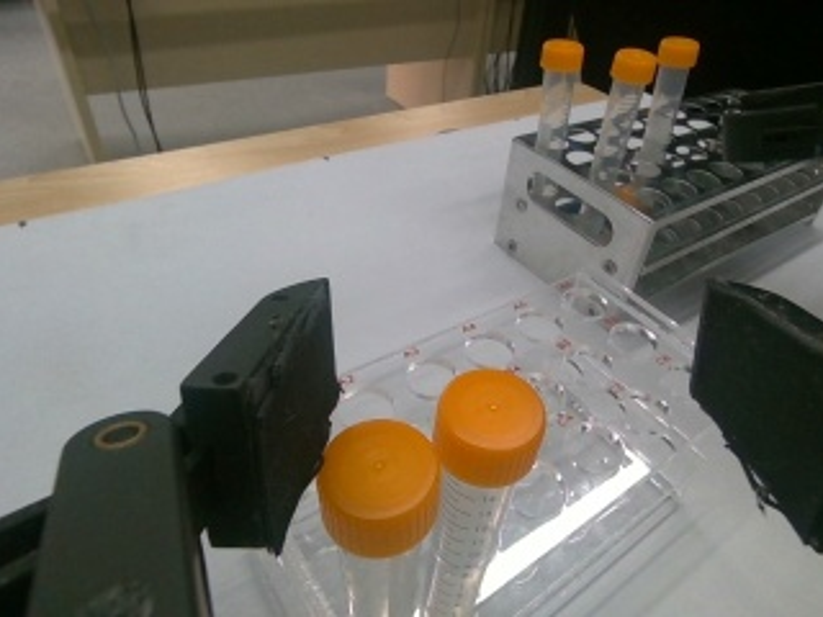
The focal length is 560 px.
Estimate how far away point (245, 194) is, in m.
0.381
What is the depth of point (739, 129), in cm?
26.5
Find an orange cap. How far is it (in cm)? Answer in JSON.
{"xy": [379, 471], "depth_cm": 9.2}
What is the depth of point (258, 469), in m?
0.066
